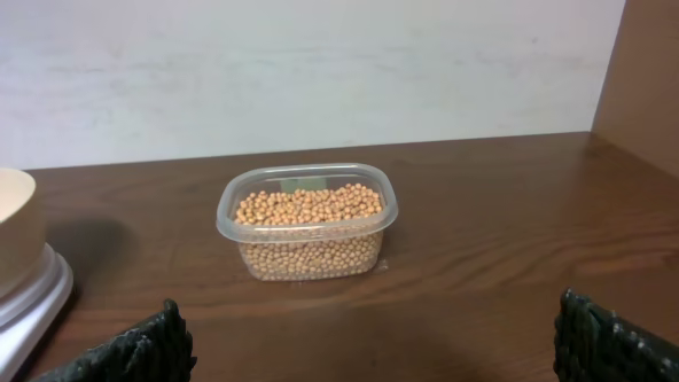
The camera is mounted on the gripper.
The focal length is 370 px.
**Question:** How much further along its pointing direction must the tool tip go to reach the level of the scale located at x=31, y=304? Measure in cm.
**Answer:** 15.6 centimeters

**Question:** I'm aiming for the scale: left or right from here?
**Answer:** Left

